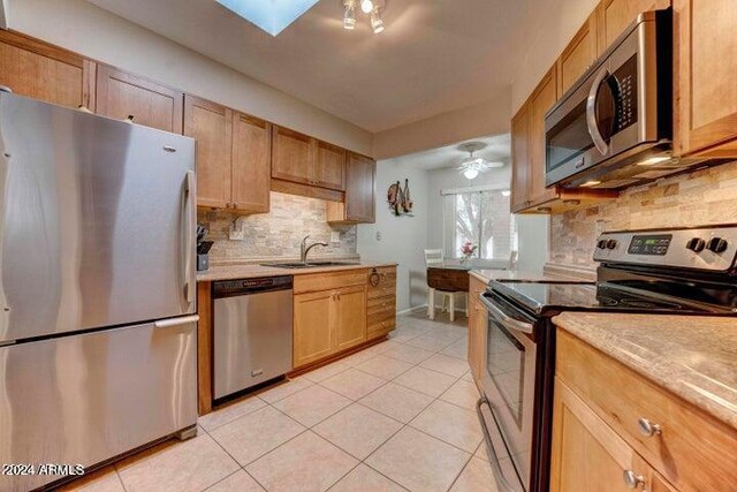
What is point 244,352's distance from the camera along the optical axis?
2.06 meters

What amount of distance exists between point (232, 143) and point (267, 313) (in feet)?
4.47

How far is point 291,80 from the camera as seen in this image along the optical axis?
258 centimetres

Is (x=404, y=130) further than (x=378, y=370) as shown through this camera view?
Yes

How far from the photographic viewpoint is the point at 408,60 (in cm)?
229

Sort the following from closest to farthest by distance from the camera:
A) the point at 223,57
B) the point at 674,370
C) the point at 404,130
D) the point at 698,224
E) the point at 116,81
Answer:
1. the point at 674,370
2. the point at 698,224
3. the point at 116,81
4. the point at 223,57
5. the point at 404,130

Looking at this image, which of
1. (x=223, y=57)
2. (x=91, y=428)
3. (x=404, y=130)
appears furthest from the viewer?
(x=404, y=130)

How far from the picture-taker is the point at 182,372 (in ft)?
5.35

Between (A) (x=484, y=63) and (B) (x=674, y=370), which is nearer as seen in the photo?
(B) (x=674, y=370)

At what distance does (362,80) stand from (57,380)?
276 centimetres

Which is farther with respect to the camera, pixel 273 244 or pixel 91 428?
pixel 273 244

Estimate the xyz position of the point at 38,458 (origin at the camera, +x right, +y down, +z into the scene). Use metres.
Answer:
(-1.40, 0.90, 1.24)

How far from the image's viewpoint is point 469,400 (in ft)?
6.84

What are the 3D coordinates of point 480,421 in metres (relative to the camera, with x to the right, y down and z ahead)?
(0.69, 1.07, 1.78)

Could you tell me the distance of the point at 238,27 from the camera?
196 cm

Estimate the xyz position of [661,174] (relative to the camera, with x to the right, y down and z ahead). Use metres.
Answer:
(1.22, -0.30, 1.22)

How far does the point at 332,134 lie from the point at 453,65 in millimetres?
1443

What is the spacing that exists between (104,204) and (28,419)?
947 mm

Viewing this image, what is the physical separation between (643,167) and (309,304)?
88.6 inches

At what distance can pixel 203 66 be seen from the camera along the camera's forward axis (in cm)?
227

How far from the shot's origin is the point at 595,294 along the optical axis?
1245mm

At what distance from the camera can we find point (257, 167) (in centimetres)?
247

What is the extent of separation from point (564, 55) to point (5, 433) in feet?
10.0
